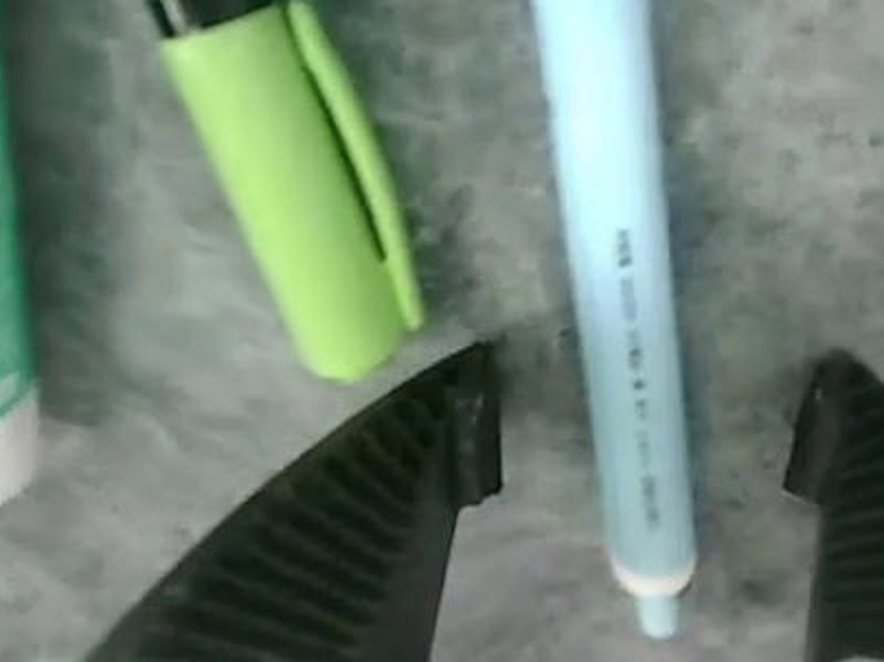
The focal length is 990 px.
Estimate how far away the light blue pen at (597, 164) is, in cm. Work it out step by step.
Physical size ≈ 1.1 cm
Edges: (555, 169), (660, 159)
Apparent size = √((660 - 555)² + (169 - 159)²) = 105 px
Distance = focal length · physical size / apparent size = 990 · 1.1 / 105 = 10.4 cm
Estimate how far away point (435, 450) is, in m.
0.107
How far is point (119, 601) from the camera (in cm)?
14.1
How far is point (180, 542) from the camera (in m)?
0.136
